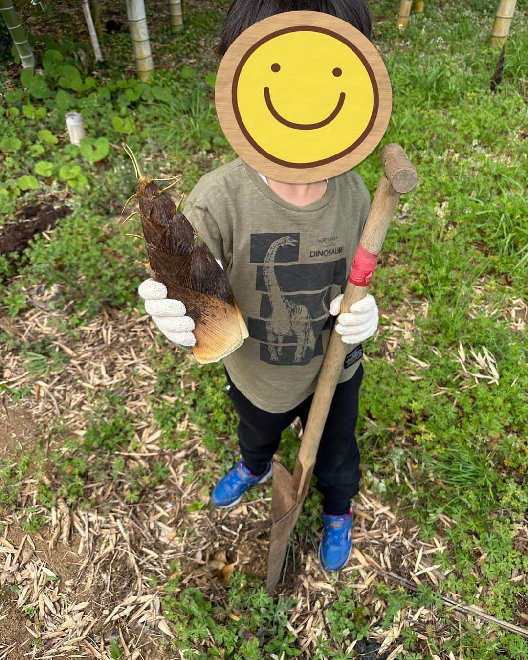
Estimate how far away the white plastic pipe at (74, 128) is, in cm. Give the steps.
Edges: (72, 111), (78, 145)
Actual span ~ 30.8 cm
Apparent span = sqrt((78 - 72)**2 + (145 - 111)**2) = 35 px
Focal length ~ 450 px
Depth = focal length * actual span / apparent span = 450 * 30.8 / 35 = 396.0 cm
